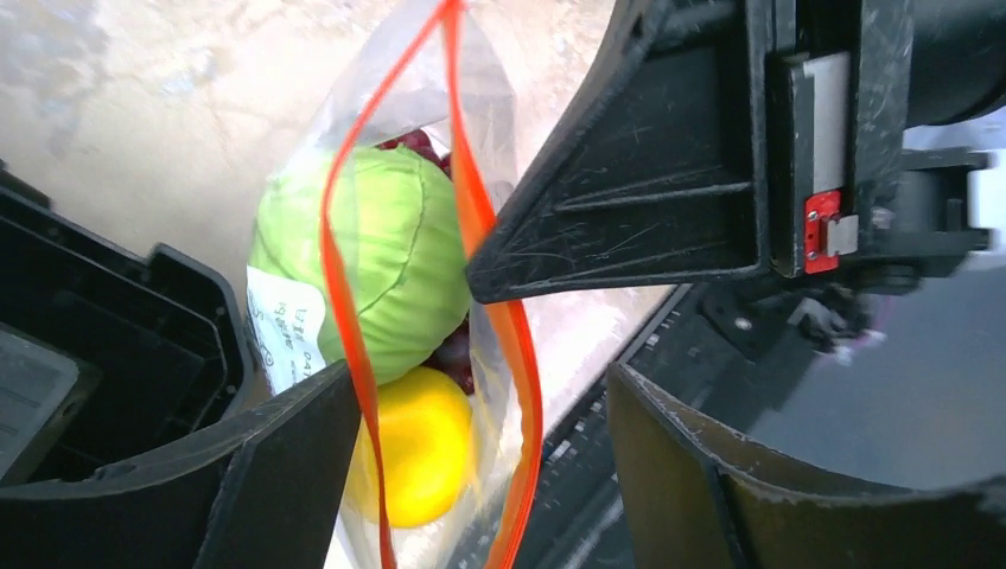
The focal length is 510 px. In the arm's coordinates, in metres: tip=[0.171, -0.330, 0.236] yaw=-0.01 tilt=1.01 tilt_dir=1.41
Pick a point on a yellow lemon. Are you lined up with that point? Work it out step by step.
Yellow lemon: at (424, 409)
Where the gripper would land if lowered straight down: (444, 368)
Gap right in the picture ≈ -0.010 m
Gap up in the picture ≈ -0.019 m
Picture right, in the arm's axes = (cos(yaw), sin(yaw)) = (cos(-0.01), sin(-0.01)) = (1.000, -0.010)
Picture up, in the arm's axes = (-sin(yaw), cos(yaw)) = (0.010, 1.000)
Move = gap right * picture right + gap up * picture up = -0.010 * (1.000, -0.010) + (-0.019) * (0.010, 1.000) = (-0.010, -0.019) m
Target = tip + move = (0.171, -0.330) + (-0.010, -0.019) = (0.161, -0.349) m
Length of the move = sqrt((-0.010)^2 + (-0.019)^2) = 0.021 m
Lined up (within 0.02 m)? 0.021 >= 0.02, so no
